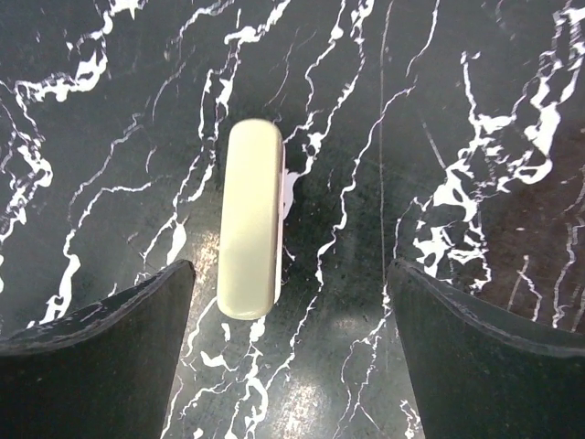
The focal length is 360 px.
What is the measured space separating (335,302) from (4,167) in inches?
9.22

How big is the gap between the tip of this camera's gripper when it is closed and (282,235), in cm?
7.6

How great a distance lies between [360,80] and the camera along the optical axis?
0.223 meters

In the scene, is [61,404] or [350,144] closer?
[61,404]

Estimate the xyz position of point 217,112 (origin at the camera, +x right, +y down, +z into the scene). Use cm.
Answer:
(-5.0, -7.1, 22.7)

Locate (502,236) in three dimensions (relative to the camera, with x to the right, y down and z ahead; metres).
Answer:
(0.126, 0.008, 0.218)

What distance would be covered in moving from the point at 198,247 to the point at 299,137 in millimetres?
94

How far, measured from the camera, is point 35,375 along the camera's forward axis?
0.057 meters

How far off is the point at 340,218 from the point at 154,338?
5.56 inches

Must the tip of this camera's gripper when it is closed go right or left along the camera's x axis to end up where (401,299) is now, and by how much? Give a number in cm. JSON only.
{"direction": "right", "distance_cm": 4.1}

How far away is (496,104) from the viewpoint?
0.718 ft

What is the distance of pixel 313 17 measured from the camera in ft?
0.738

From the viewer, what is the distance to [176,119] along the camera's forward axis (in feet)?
0.750

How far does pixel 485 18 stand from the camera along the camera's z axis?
0.220 meters

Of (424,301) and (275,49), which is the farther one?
(275,49)

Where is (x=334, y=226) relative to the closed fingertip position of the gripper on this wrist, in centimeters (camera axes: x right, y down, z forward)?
(2.5, -1.8, 7.4)

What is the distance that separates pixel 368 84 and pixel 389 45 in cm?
2.8

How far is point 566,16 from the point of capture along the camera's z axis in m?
0.217

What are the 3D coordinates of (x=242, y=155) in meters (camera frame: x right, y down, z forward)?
(-0.027, -0.035, 0.184)

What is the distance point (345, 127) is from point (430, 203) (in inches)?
2.78

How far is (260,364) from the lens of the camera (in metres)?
0.225

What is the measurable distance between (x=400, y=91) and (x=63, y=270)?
0.245 metres

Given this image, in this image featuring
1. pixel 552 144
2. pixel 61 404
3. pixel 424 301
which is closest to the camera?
pixel 61 404

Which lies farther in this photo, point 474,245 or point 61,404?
point 474,245

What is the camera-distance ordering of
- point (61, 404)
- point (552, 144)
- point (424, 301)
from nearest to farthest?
1. point (61, 404)
2. point (424, 301)
3. point (552, 144)

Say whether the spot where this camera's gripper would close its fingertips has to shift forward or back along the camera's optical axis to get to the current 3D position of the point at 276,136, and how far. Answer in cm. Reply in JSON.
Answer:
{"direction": "forward", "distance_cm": 3.9}

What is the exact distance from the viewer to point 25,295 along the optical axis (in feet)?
0.763
